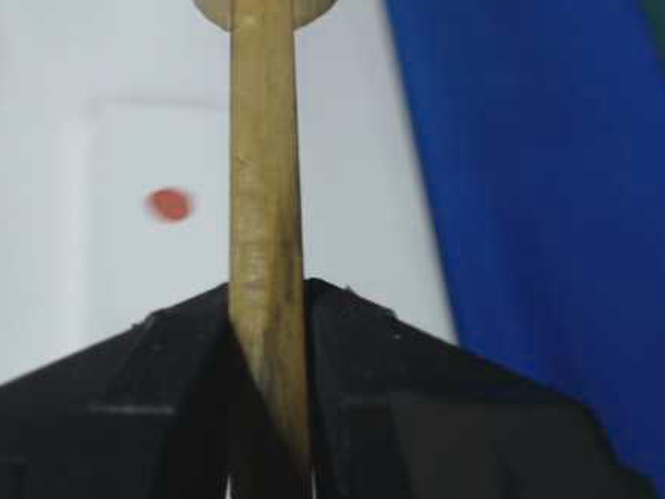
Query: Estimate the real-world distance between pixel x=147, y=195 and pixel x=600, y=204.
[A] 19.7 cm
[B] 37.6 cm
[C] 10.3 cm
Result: [A] 19.7 cm
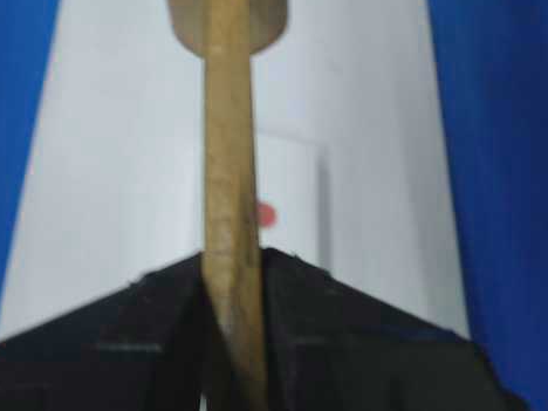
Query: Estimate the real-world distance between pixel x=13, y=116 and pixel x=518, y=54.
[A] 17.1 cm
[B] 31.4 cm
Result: [B] 31.4 cm
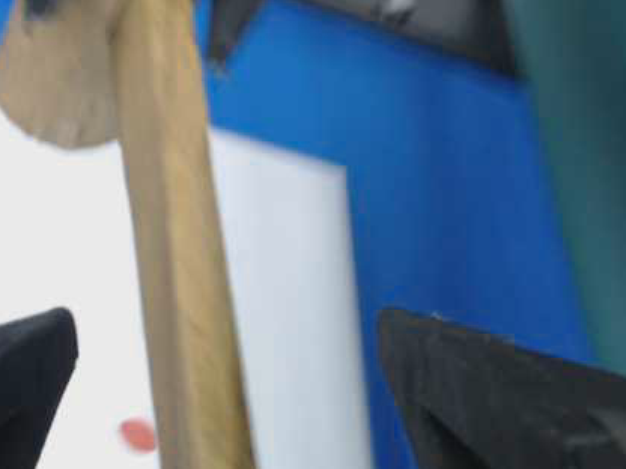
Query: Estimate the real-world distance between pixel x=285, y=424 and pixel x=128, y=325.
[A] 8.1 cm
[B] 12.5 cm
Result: [A] 8.1 cm
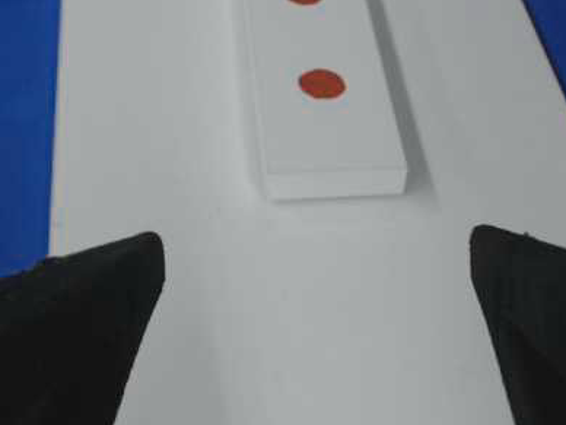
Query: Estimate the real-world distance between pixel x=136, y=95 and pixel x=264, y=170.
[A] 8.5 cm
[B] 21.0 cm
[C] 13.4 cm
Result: [A] 8.5 cm
